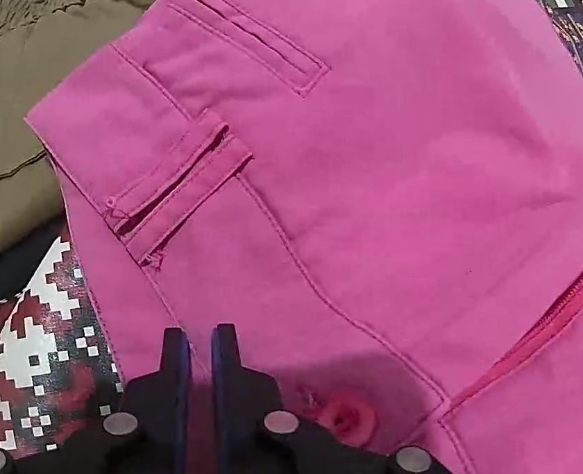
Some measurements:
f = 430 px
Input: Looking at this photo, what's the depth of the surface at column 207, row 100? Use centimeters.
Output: About 12.1 cm.
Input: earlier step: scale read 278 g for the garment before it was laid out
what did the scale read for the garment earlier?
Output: 278 g
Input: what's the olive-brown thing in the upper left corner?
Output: folded fabric, maybe another garment
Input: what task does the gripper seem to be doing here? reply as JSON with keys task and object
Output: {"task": "handling or arranging clothing", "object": "pink garment"}
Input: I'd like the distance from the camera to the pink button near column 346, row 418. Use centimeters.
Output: About 8.9 cm.
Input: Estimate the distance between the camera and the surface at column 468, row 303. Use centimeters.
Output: About 9.4 cm.
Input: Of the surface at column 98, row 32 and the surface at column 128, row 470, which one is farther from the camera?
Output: The surface at column 98, row 32.
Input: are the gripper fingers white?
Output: no, they're black
